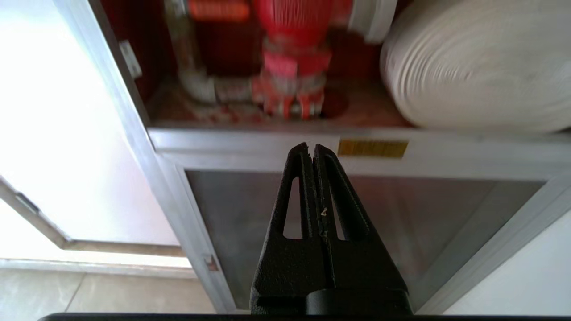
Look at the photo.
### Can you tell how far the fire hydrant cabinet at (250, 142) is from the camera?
Estimated at 40.7 cm.

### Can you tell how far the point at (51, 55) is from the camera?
Estimated at 56.4 cm.

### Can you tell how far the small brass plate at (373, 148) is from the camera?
Estimated at 40.1 cm.

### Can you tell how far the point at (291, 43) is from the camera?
Estimated at 35.3 cm.

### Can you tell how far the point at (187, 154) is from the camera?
Estimated at 43.1 cm.

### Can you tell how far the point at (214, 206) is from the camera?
Estimated at 52.3 cm.

